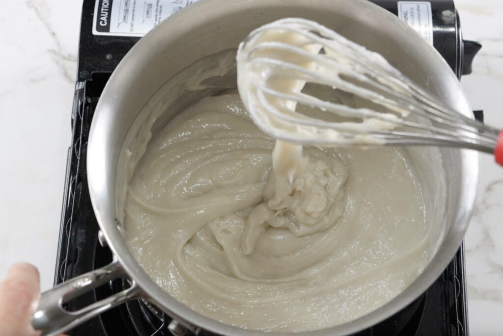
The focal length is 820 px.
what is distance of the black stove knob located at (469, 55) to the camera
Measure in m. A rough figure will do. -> 0.61 m
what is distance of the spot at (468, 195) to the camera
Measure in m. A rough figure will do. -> 0.49 m
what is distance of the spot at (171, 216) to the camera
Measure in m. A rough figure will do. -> 0.56 m
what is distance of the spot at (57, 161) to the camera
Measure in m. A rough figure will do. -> 0.65 m
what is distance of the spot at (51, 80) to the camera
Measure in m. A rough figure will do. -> 0.68 m
